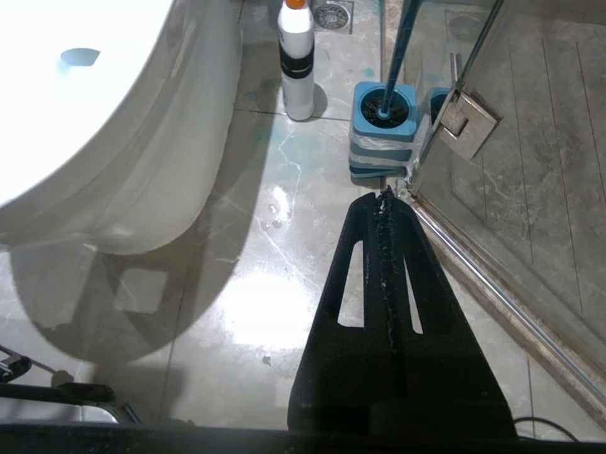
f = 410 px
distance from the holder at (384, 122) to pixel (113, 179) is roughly 397 mm
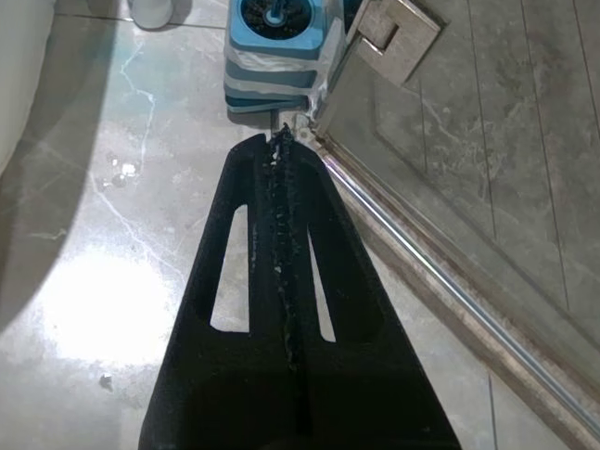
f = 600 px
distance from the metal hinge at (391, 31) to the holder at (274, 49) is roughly 157 mm
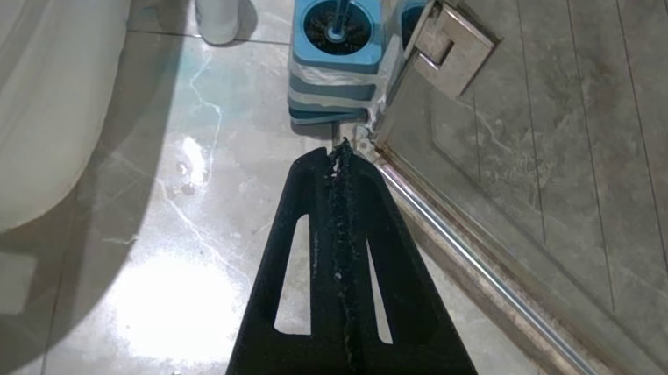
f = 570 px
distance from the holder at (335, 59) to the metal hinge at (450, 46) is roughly 159 mm
